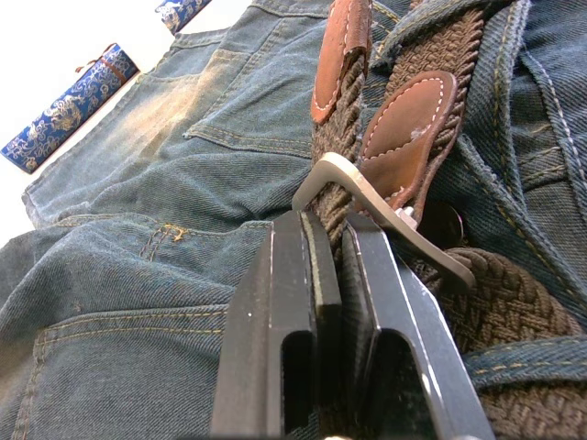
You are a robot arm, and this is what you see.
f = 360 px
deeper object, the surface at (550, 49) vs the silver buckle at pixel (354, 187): The surface at (550, 49)
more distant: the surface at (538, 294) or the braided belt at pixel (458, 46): The braided belt at pixel (458, 46)
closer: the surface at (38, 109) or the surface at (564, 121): The surface at (564, 121)
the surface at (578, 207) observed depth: 10.7cm
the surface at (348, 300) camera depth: 6.6cm
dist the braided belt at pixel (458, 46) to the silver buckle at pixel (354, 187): 7.1cm
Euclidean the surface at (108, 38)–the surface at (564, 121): 52.8cm
